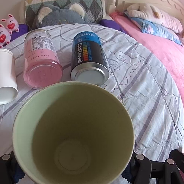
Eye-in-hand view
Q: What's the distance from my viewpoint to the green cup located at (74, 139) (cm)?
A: ~13.5cm
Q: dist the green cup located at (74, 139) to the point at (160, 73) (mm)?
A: ~273mm
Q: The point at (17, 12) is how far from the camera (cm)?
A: ~72.0cm
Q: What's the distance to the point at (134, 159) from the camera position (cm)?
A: ~7.4cm
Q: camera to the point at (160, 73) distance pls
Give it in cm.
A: ~26.9cm
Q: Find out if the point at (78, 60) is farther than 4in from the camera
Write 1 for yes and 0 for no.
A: 1
